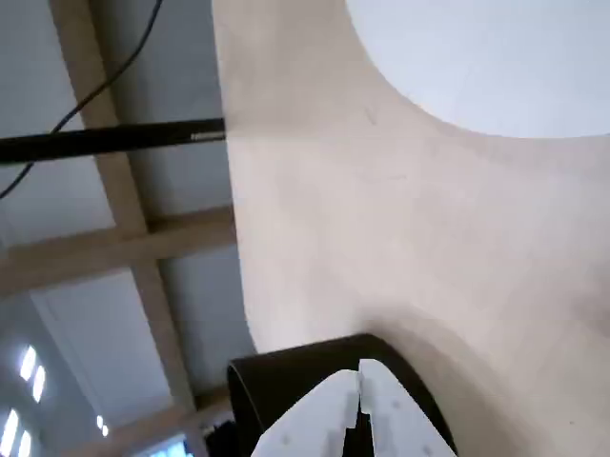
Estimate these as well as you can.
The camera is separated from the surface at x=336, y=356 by 23.3 cm.
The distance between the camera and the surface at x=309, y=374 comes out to 22.3 cm.
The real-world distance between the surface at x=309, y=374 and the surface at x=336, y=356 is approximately 1.7 cm.
